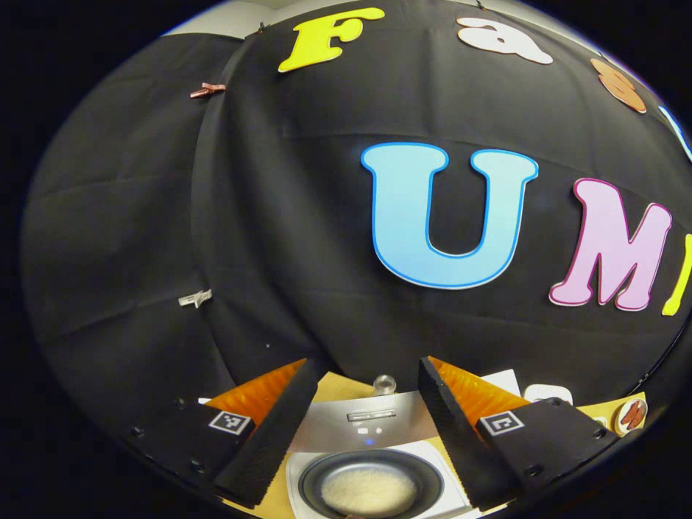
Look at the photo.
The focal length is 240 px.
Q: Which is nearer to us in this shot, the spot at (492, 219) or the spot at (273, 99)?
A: The spot at (492, 219)
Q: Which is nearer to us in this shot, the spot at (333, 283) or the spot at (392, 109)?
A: The spot at (392, 109)
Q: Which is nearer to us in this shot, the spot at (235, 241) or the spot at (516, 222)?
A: The spot at (516, 222)
